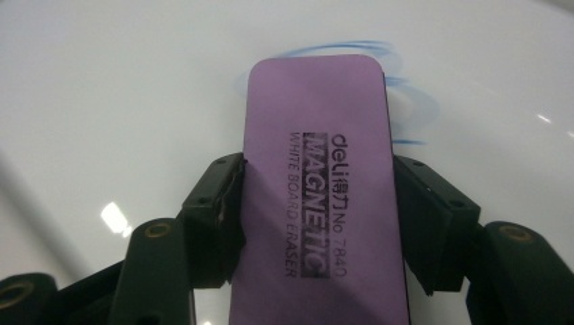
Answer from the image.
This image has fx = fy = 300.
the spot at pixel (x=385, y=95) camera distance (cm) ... 9.0
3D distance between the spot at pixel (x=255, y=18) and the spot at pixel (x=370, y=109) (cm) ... 10.2
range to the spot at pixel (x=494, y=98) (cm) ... 13.0
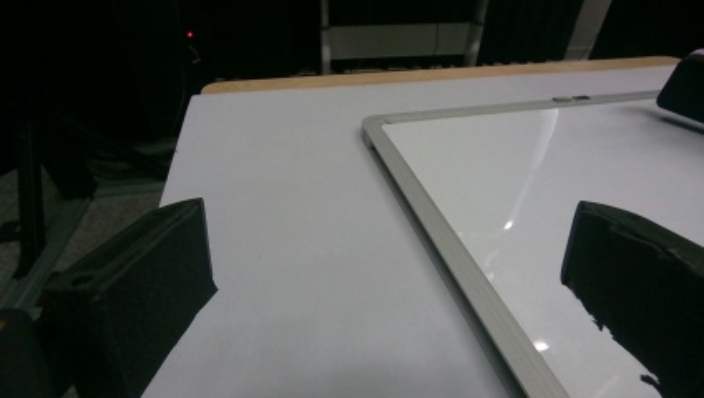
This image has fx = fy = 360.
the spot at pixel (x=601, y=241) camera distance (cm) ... 7.7
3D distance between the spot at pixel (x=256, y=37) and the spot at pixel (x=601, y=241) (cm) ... 188.4
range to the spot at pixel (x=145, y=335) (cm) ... 6.3
